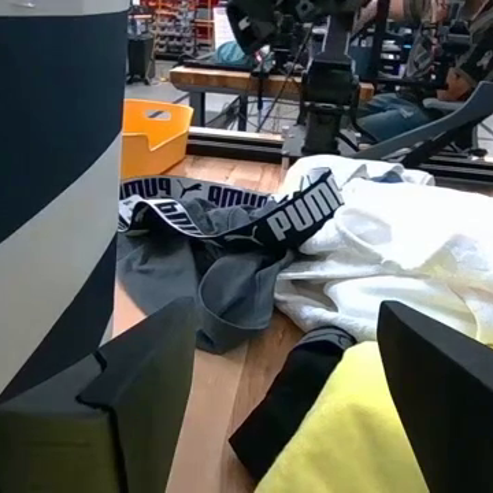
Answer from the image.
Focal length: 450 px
How far sideways must you move the gripper to be aligned with the dark cloth at (x=263, y=436), in cm? Tell me briefly.
Answer:
About 0.4 centimetres to the left, I think.
Sideways, where's the yellow cloth at (x=348, y=453) compared to the fingertips, in cm? Tell me briefly.
Answer:
From here, 3.3 centimetres to the right.
How far does the arm still need to advance before the fingertips are even with the yellow cloth at (x=348, y=453), in cm? Tell me briefly.
Answer:
Approx. 6.2 centimetres.
Along the approach vector, what's the offset from the TCP to the dark cloth at (x=263, y=436), in cm? Tell me briefly.
Answer:
Estimated 10.6 centimetres.
